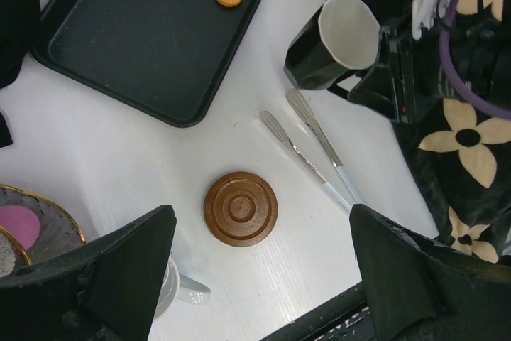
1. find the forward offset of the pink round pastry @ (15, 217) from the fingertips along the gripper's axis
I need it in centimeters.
9.7cm
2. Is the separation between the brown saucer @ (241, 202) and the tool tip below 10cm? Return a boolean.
False
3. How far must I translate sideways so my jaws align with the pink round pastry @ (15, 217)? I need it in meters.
Left: 0.276m
